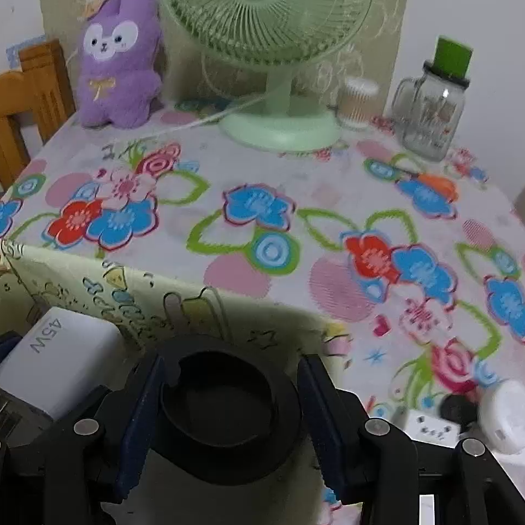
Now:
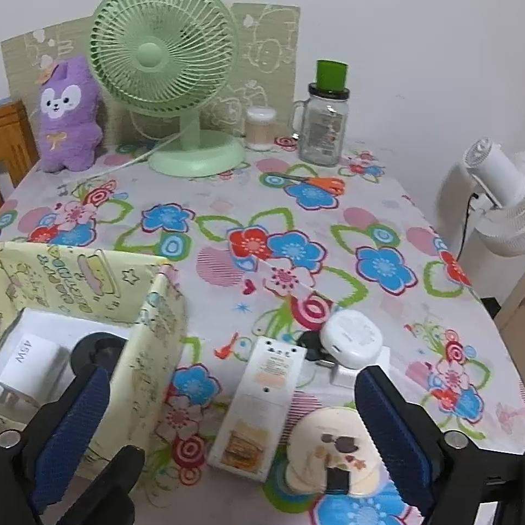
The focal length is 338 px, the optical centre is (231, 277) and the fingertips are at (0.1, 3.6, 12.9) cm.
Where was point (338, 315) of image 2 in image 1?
[502, 388]
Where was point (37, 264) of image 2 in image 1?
[81, 291]
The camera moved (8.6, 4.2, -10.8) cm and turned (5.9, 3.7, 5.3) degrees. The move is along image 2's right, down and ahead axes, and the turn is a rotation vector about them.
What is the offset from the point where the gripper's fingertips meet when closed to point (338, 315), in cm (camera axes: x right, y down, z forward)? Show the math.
Same point in image 1: (502, 388)
Lens distortion: too large to triangulate
Depth ≈ 26.8 cm
Right of the camera ≈ 8.9 cm
Down from the camera ≈ 3.2 cm
Offset = (right, down, depth) - fingertips = (8.9, 3.2, 26.8) - (0.1, 3.6, 12.9) = (8.8, -0.4, 13.9) cm
Would the fingertips close on that exact spot? no
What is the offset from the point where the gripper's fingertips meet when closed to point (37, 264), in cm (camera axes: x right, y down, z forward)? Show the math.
Same point in image 1: (81, 291)
Lens distortion: large, but it has little effect on this depth
Corrected for the turn = (81, 291) rotated by (-5.9, -3.7, -5.3) degrees = (56, 343)
Parallax in y = 343 - 264 = 79 px
Pixels from centre = 343 - 277 = 66 px
Depth = (focal length * move down - pixels from centre * move ahead) / parallax = (338 * 4.2 - 66 * (-10.8)) / 79 = (1419.6 - (-712.8)) / 79 = 2132.4 / 79 = 27.0 cm
Right of the camera ≈ -17.6 cm
Down from the camera ≈ -1.2 cm
Offset = (right, down, depth) - fingertips = (-17.6, -1.2, 27.0) - (0.1, 3.6, 12.9) = (-17.7, -4.8, 14.1) cm
Would the fingertips close on that exact spot? no
